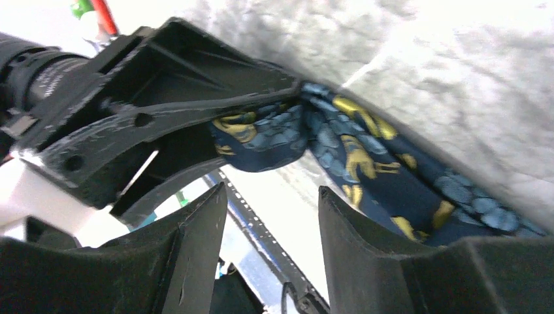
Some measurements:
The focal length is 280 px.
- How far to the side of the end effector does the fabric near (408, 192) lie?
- 63 mm to the right
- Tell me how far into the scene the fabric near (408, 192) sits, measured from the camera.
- 128 mm
